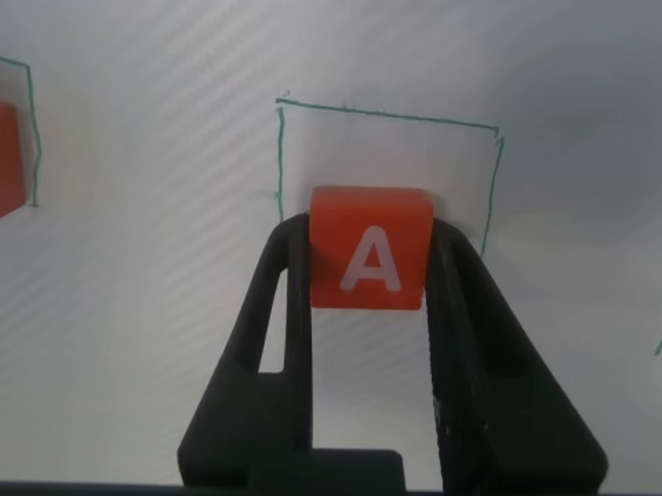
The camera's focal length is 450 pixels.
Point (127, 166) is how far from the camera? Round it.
12 cm
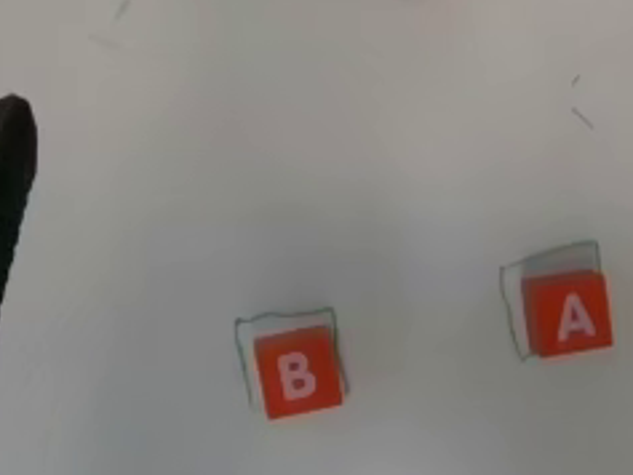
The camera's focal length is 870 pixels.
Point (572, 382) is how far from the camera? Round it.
37 cm
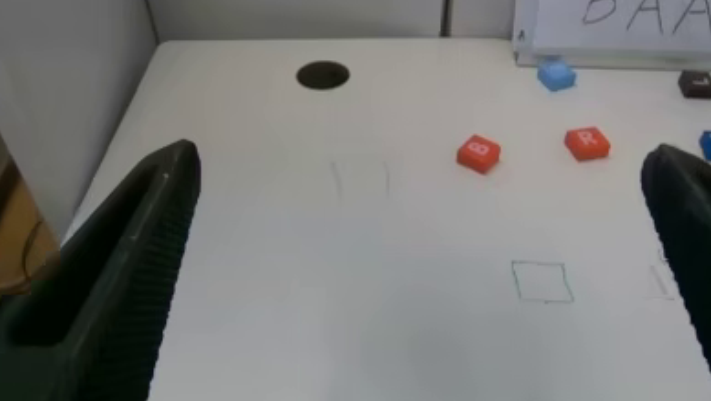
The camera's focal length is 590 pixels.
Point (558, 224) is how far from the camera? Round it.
49 cm
